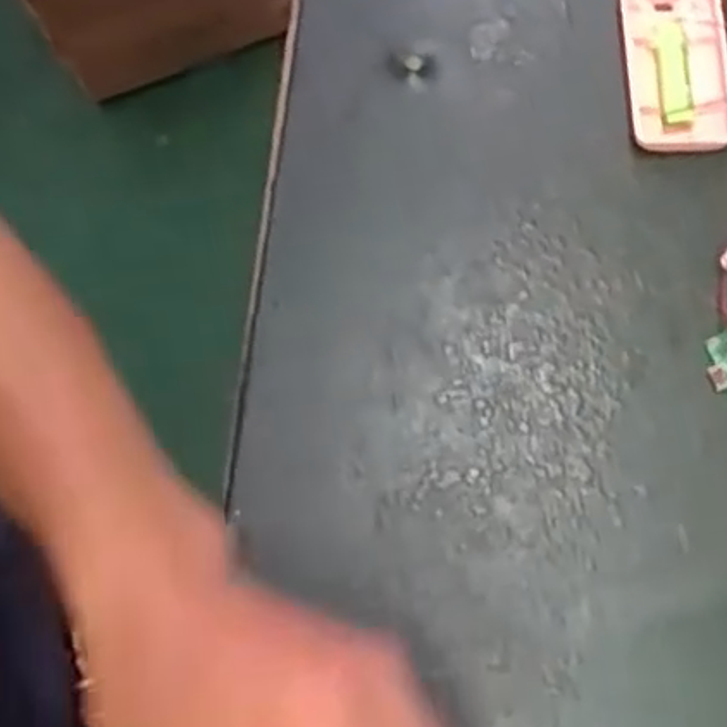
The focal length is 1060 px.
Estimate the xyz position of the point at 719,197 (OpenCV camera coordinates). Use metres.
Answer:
(0.150, -0.070, 0.431)

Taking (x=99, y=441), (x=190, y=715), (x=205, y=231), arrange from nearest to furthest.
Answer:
(x=190, y=715)
(x=99, y=441)
(x=205, y=231)

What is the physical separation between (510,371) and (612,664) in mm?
117

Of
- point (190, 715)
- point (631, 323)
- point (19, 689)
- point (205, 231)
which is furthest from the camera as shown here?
point (205, 231)

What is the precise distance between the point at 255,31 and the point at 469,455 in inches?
33.92

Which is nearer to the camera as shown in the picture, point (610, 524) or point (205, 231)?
point (610, 524)

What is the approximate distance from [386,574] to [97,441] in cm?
11.8

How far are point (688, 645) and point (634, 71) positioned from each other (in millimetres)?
237

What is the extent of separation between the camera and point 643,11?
18.14 inches

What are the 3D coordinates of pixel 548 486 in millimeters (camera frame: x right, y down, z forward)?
(74, 48, 422)

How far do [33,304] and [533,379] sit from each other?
0.655 ft

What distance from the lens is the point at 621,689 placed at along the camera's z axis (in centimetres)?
40.2

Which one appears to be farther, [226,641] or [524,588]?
[524,588]

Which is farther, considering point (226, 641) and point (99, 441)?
point (99, 441)

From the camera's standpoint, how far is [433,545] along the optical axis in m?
0.421

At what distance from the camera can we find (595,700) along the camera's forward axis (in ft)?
1.320

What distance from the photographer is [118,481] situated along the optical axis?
0.385 metres

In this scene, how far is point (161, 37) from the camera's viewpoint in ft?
3.793

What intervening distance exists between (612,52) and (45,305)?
262 mm

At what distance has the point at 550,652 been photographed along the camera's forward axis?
40.7 centimetres

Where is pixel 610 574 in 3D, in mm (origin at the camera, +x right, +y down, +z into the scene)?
(95, 80, 411)

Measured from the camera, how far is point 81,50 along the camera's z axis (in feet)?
3.818

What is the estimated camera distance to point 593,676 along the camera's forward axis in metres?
0.404
